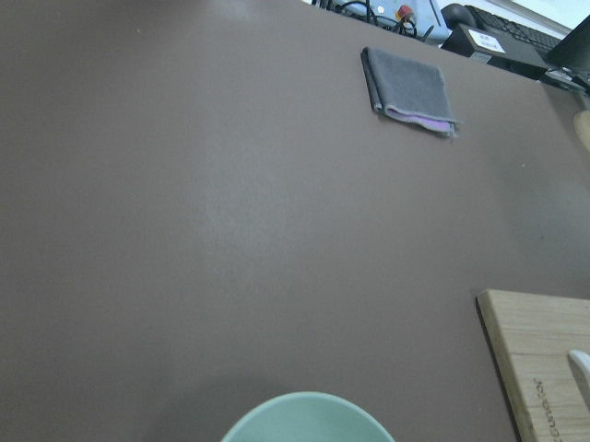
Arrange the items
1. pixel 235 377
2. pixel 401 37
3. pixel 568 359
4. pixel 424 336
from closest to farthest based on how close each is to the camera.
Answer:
1. pixel 235 377
2. pixel 424 336
3. pixel 568 359
4. pixel 401 37

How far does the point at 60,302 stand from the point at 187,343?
0.086 m

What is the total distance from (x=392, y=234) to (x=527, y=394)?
0.597 ft

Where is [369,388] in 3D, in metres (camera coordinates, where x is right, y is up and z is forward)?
(0.057, -0.128, 0.332)

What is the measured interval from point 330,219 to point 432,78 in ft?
1.060

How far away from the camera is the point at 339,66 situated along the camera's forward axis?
0.552 meters

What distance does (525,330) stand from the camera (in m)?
0.407

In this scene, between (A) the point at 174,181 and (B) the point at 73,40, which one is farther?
(B) the point at 73,40

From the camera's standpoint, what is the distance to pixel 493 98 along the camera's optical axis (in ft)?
2.218

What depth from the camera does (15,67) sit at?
35.8 cm

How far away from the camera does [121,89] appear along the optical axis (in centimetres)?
39.1

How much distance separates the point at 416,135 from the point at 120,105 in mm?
346

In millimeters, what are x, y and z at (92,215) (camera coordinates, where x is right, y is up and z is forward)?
(-151, 6, 319)

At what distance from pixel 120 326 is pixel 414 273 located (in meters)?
0.265

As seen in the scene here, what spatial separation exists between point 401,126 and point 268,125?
0.611 ft

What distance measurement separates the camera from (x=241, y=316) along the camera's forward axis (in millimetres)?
323

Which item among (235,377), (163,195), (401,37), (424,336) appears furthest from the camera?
(401,37)

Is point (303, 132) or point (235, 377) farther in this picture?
point (303, 132)

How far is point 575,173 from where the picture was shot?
65.2 centimetres

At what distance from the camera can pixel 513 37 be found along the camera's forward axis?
0.970 meters

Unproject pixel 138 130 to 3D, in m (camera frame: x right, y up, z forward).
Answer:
(-0.137, 0.082, 0.375)

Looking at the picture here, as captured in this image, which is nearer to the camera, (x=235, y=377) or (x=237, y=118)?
(x=235, y=377)

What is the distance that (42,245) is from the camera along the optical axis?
11.54 inches
